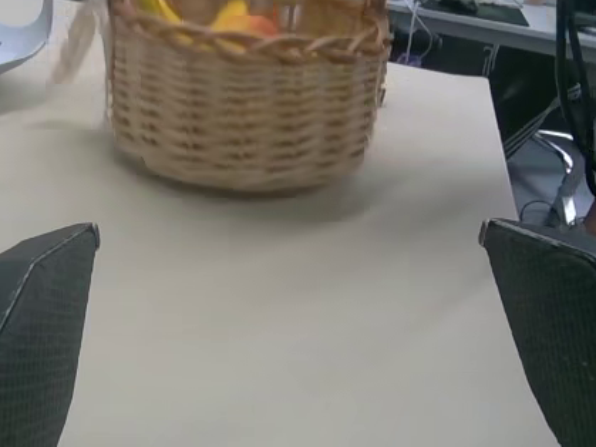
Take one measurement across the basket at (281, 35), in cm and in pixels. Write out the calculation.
Real size ≈ 17.4 cm
Opposite edges: (107, 13), (388, 49)
Size in the image = √((388 - 107)² + (49 - 13)²) = 283 px
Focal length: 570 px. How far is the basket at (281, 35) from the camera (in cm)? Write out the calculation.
Distance = focal length · real size / size in the image = 570 · 17.4 / 283 = 35.0 cm
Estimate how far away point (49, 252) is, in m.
0.08
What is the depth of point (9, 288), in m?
0.07
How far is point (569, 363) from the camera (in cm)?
7.5
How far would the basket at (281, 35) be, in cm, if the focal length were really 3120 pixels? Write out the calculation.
Distance = focal length · real size / size in the image = 3120 · 17.4 / 283 = 191.8 cm
